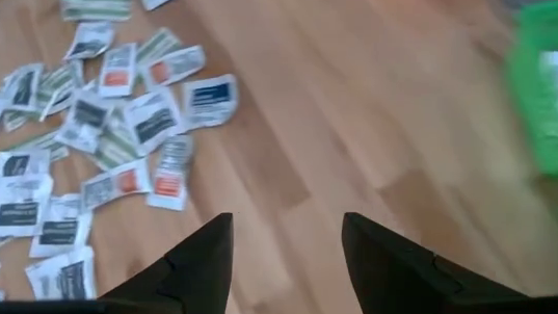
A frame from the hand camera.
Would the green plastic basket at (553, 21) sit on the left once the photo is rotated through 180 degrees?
yes
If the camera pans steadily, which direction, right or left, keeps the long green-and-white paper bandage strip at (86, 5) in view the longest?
left
